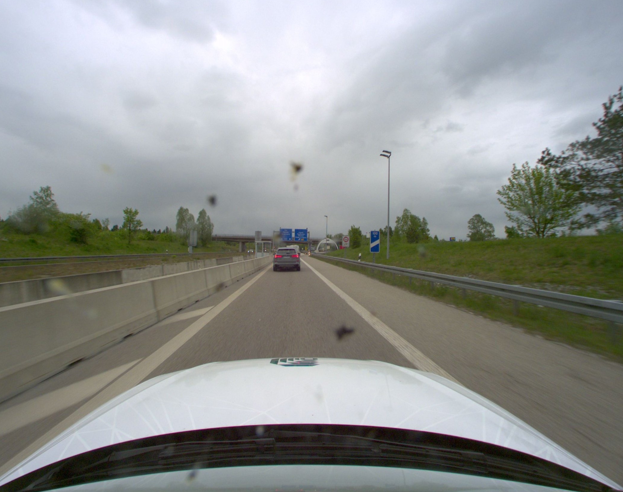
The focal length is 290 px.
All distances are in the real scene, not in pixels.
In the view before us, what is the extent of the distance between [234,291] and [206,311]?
3.57m

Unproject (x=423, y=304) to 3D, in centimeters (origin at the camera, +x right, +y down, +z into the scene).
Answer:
(299, 159, 814)

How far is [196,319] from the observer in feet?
20.4

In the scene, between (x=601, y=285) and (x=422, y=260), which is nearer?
(x=601, y=285)

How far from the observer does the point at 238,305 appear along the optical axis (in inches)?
309

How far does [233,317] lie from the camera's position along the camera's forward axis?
6.48 metres

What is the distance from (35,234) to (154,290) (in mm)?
44769

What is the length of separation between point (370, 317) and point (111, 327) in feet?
16.6

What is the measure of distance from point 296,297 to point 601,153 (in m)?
18.9

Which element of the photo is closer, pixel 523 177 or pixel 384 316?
pixel 384 316

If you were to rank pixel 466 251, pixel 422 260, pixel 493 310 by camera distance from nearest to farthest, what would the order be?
pixel 493 310
pixel 466 251
pixel 422 260

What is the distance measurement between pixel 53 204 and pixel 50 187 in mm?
2622

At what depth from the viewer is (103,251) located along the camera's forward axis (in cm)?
3785

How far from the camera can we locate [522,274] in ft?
40.1

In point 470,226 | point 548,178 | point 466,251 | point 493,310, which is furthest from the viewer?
point 470,226

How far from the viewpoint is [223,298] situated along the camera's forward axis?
906 cm

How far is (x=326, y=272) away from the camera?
19386 millimetres

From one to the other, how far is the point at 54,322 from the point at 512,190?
29.6m

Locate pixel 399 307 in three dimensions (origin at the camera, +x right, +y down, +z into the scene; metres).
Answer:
(2.24, 1.59, 7.78)

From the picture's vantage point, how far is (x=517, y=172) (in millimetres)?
25004

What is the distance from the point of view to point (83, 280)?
829 cm

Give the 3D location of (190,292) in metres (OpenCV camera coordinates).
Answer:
(-3.50, 1.32, 8.03)

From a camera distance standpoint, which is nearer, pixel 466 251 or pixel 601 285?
pixel 601 285
